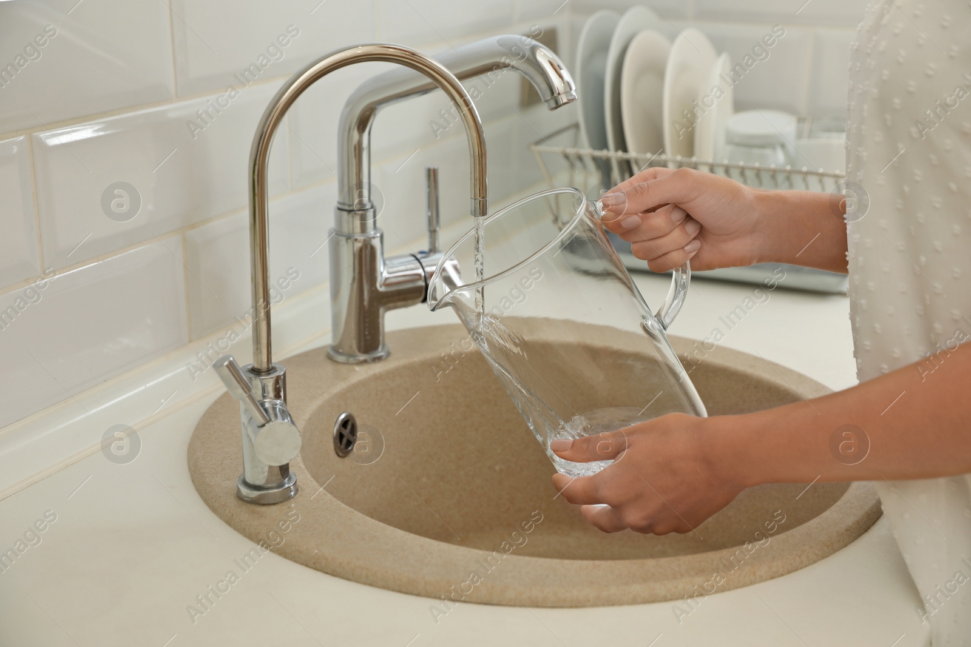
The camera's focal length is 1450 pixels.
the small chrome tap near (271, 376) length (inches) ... 12.4
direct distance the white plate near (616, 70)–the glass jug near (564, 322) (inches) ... 20.9
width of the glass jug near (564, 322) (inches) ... 5.8
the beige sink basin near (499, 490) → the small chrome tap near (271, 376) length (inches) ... 12.9
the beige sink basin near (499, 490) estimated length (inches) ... 21.3
